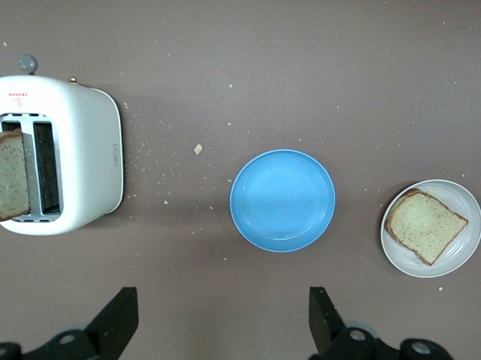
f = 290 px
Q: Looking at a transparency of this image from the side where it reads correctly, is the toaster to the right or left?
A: left
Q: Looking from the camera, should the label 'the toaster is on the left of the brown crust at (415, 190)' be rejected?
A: no
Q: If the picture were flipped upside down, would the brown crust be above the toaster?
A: yes
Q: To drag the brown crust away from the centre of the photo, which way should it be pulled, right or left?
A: right
